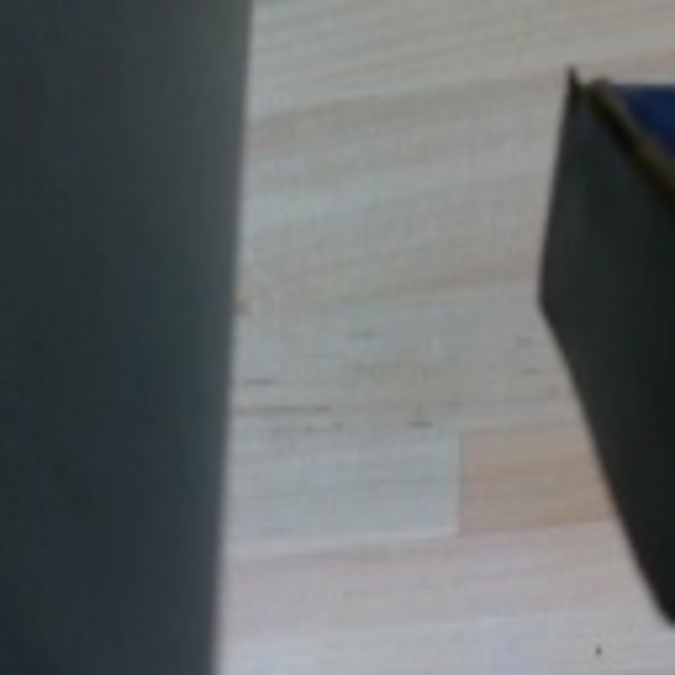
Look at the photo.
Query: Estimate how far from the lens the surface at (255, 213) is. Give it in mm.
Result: Maybe 132 mm.
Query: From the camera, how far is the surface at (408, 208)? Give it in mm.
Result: 132 mm or so.
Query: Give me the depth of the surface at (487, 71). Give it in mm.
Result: Roughly 118 mm.
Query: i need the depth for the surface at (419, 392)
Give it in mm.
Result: Maybe 160 mm.
